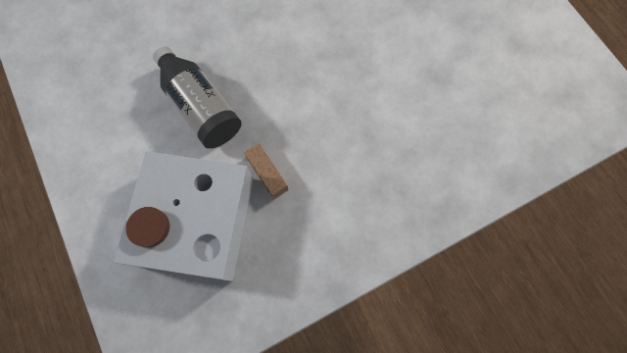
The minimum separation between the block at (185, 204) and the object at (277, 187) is 8 mm.
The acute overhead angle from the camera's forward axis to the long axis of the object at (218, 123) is 40 degrees.
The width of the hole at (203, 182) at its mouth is 23 mm.
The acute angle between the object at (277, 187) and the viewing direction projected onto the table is 36 degrees.
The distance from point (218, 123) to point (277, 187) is 117 mm.
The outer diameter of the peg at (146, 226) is 48 mm.
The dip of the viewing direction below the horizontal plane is 74 degrees.
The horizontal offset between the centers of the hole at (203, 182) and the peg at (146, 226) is 84 mm.
